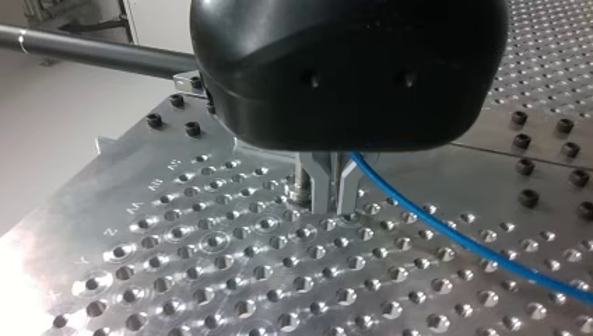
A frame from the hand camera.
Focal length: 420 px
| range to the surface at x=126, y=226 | 8.7 in |
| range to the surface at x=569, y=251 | 8.5 in |
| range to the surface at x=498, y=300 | 7.6 in |
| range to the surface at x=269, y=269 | 7.9 in |
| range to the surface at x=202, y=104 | 12.4 in |
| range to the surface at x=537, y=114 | 12.4 in |
